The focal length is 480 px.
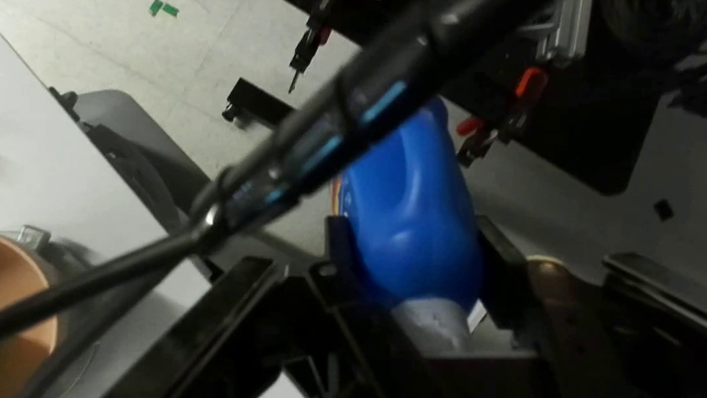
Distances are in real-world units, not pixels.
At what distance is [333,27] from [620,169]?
415 millimetres

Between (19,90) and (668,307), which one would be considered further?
(19,90)

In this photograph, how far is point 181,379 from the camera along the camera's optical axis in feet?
0.275

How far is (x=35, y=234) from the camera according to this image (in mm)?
316

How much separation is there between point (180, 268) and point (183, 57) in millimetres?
1102

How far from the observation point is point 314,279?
12.1 centimetres

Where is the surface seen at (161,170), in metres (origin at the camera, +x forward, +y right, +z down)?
(0.590, -0.242, -0.036)

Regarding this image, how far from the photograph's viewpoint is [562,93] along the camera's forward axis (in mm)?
639

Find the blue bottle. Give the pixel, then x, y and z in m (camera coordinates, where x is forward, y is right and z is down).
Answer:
[419,224], at (0.136, 0.018, 0.007)

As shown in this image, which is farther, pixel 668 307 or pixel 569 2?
pixel 569 2

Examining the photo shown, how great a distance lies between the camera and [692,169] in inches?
58.33

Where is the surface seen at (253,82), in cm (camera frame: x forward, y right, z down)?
(132.7, -28.0, -32.7)

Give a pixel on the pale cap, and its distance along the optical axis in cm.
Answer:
[435,326], 12.5 cm

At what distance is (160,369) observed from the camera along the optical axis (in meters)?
0.086

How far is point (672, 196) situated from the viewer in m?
1.459

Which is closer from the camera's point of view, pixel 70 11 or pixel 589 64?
pixel 589 64

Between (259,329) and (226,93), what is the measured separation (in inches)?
50.57

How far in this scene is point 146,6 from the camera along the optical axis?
4.279 feet

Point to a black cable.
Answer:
(318, 139)

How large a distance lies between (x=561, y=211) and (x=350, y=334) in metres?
1.449
